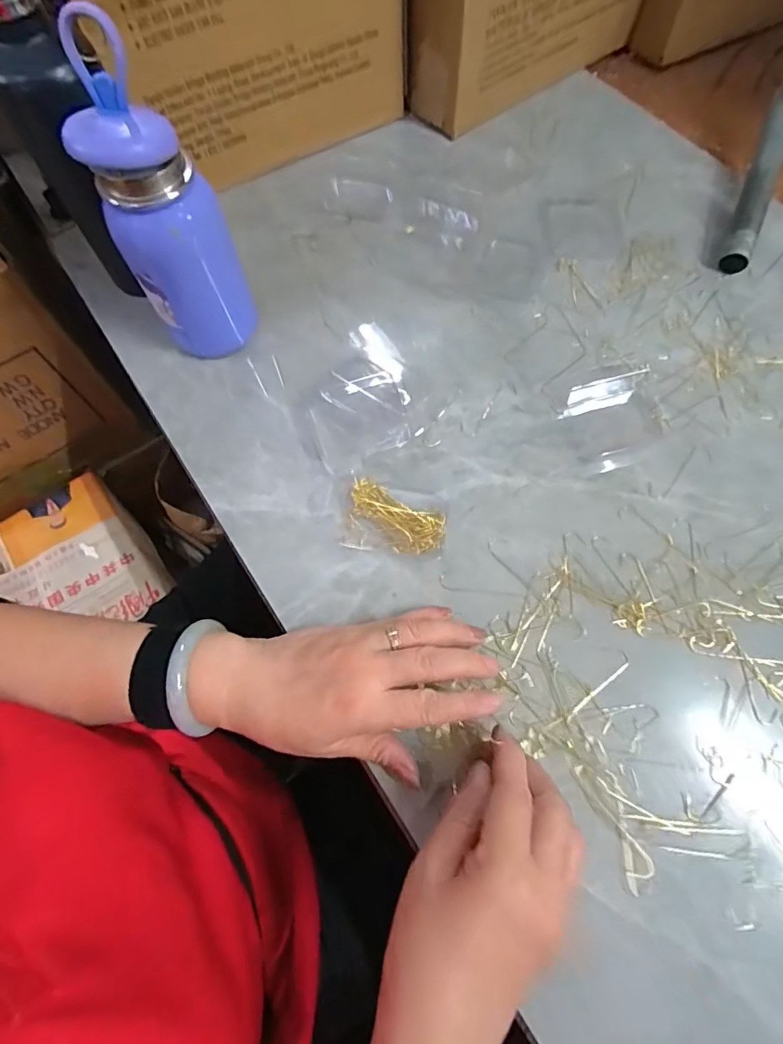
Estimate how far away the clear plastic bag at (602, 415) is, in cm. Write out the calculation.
Edges: (559, 433), (656, 409)
Real size ≈ 7.9 cm
Apparent size = √((656 − 559)² + (433 − 409)²) = 100 px
Focal length ≈ 490 px
Distance from the camera = focal length × real size / apparent size = 490 × 7.9 / 100 = 38.7 cm
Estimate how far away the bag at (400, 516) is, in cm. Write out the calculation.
Edges: (347, 499), (443, 542)
Real size ≈ 7.6 cm
Apparent size = √((443 − 347)² + (542 − 499)²) = 105 px
Distance from the camera = focal length × real size / apparent size = 490 × 7.6 / 105 = 35.5 cm
